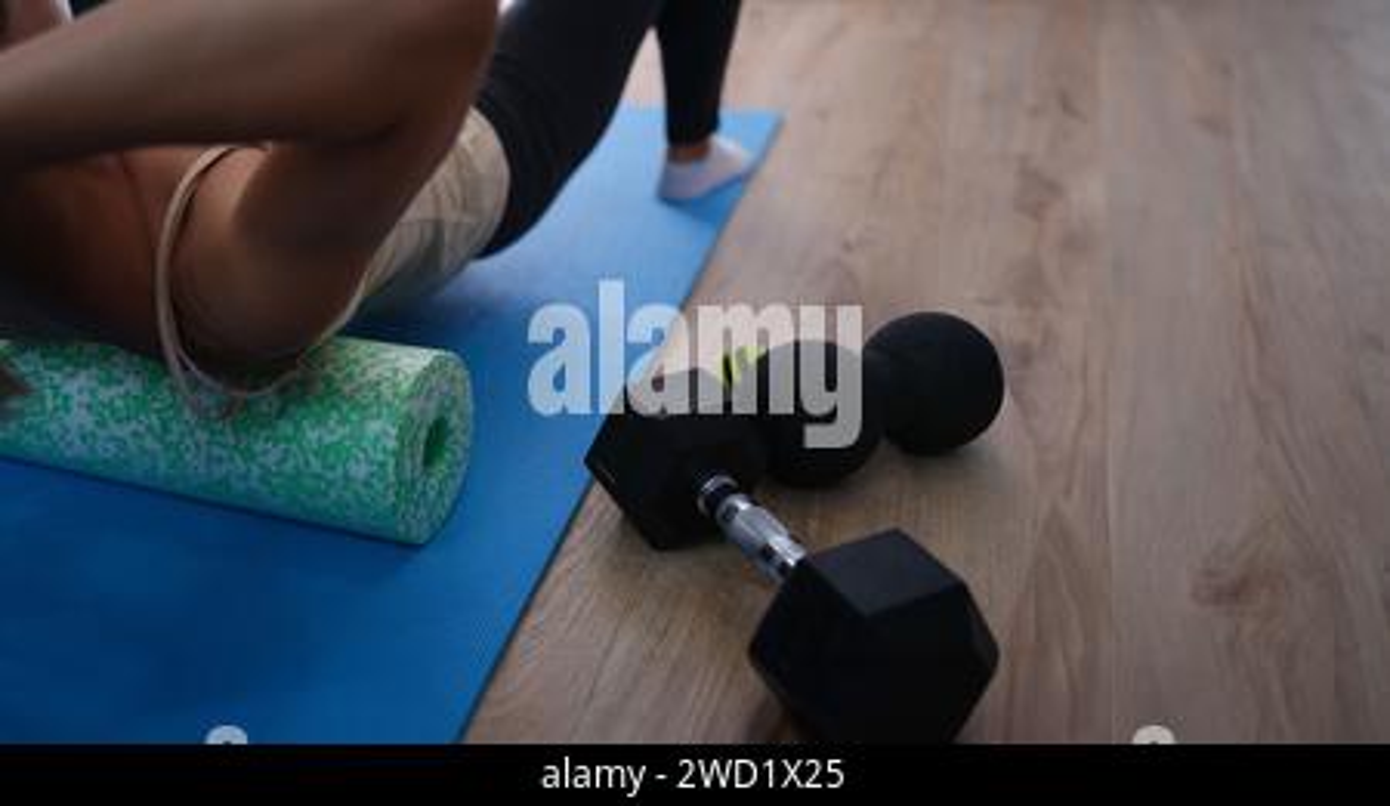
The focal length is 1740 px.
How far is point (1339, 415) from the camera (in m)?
1.28
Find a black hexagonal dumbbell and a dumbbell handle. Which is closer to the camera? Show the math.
Black hexagonal dumbbell: pixel (826, 603), depth ~ 95.8 cm
Dumbbell handle: pixel (752, 529), depth ~ 105.4 cm
Comparison: 95.8 < 105.4
Closer to the camera: black hexagonal dumbbell
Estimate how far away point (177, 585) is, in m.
1.11
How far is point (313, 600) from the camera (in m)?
1.09
